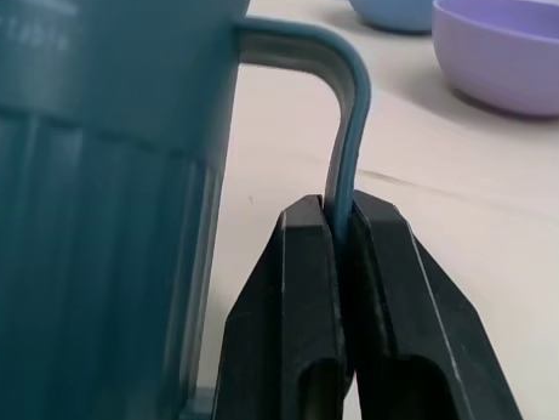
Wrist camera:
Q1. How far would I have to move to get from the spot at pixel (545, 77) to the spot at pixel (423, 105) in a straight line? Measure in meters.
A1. Around 0.072 m.

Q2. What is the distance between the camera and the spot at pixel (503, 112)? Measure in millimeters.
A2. The spot at pixel (503, 112) sits about 297 mm away.

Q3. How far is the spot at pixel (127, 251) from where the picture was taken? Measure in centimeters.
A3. I'd estimate 6.9 cm.

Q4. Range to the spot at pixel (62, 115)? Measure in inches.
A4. It's about 2.5 in away.

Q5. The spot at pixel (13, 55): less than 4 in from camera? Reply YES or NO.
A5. YES.

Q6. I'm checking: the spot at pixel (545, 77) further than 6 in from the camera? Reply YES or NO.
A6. YES.

